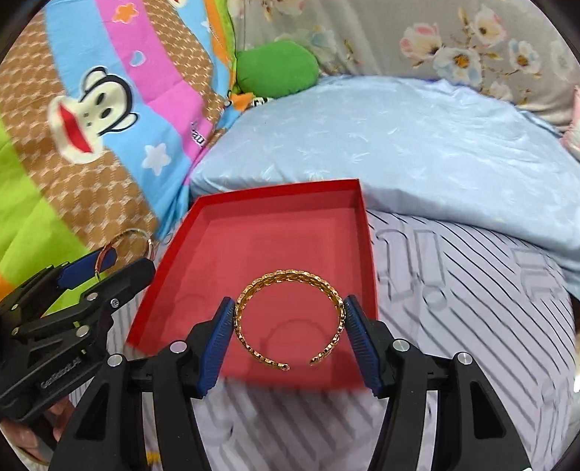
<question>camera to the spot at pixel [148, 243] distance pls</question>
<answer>about 13.9 inches</answer>
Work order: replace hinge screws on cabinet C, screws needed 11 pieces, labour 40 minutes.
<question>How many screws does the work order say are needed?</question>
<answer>11 pieces</answer>
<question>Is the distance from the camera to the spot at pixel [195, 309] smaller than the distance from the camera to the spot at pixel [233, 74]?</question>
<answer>yes</answer>
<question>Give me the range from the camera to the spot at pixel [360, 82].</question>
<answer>about 29.0 inches</answer>
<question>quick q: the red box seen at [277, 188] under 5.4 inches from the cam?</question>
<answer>no</answer>
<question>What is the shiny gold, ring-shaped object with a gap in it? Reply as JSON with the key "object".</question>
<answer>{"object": "bangle"}</answer>
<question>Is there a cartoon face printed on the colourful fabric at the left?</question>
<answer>Yes, a cartoon face is printed on that fabric.</answer>
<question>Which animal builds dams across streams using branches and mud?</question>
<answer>The beaver</answer>
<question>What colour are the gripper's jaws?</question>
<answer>The gripper's jaws are black.</answer>
